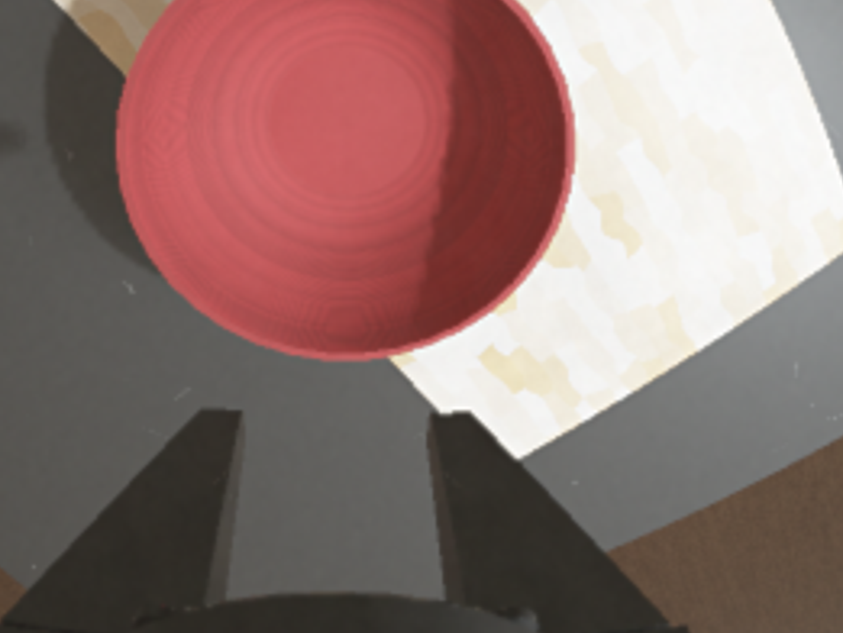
The spot at pixel x=508, y=434: how far above or below the gripper axis, as the wrist camera sees it?
Options: up 145 mm | down 145 mm
down 145 mm
Could you estimate how far the bowl at x=347, y=143 is from the fingertips of the gripper?
Options: 94 mm | 158 mm | 266 mm
158 mm
the move, not forward, that aims the claw at the spot at pixel x=347, y=566?
Options: right 2 mm / up 248 mm | right 2 mm / down 248 mm
right 2 mm / down 248 mm
